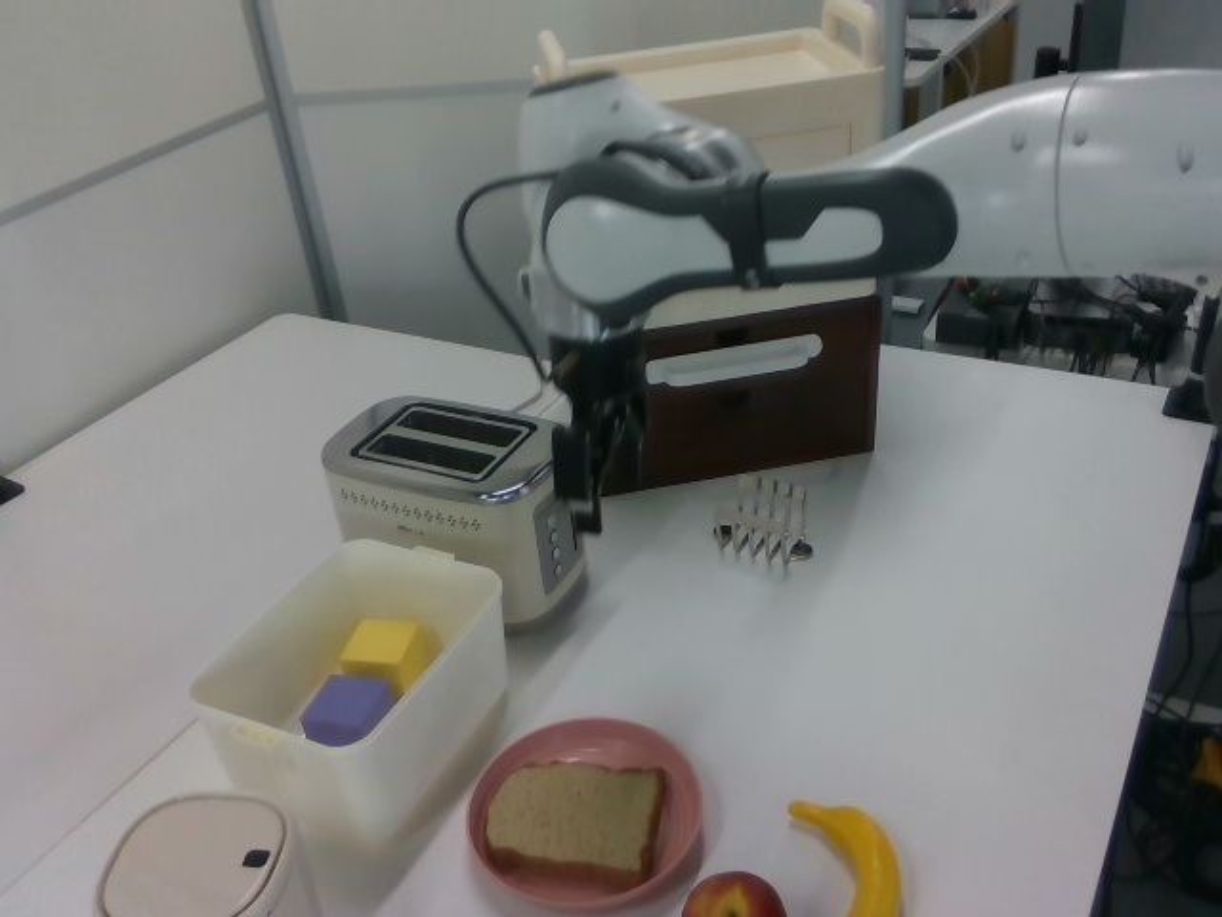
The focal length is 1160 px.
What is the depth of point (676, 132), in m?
0.768
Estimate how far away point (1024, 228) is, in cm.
62.2
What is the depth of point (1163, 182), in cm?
57.8
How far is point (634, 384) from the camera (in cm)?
89.4
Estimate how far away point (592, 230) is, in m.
0.697
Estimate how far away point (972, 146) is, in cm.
62.0
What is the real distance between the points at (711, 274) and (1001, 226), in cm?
16.3
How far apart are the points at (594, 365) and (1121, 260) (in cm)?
38.3
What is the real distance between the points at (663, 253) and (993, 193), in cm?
18.7
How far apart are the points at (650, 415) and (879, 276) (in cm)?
37.7
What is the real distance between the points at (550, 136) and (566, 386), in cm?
19.3
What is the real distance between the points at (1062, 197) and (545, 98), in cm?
35.0
